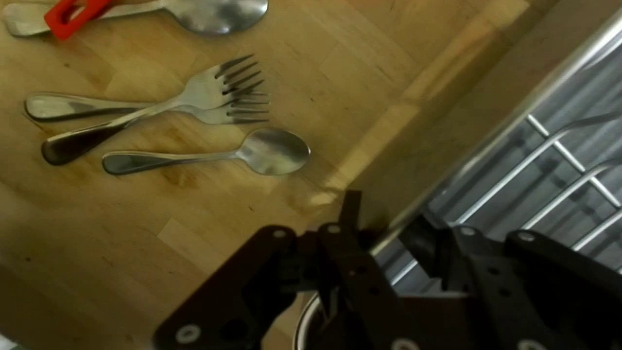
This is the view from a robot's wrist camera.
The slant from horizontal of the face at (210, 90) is 3°.
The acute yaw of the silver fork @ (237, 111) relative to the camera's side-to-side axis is 2°.
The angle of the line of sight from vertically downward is 15°.
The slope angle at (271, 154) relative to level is 12°.
